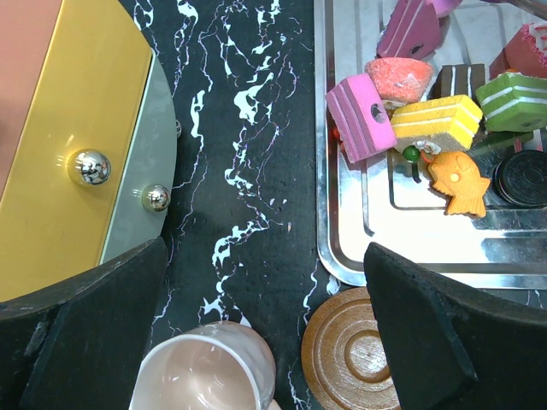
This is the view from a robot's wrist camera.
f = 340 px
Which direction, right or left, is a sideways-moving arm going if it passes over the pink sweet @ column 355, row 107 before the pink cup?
left

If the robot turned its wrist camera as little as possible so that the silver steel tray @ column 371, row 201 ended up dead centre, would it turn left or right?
right

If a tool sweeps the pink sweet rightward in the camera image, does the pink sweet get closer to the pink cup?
no

